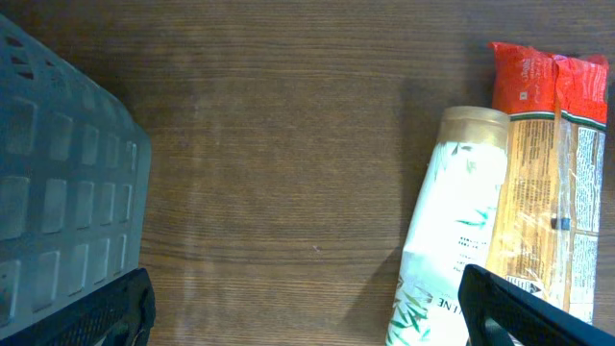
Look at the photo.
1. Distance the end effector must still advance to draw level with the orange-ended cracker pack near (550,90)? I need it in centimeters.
16 cm
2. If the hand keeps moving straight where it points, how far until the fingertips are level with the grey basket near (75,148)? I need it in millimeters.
87 mm
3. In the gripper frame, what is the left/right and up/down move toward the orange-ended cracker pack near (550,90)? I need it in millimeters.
right 179 mm and up 27 mm
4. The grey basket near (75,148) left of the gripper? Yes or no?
yes
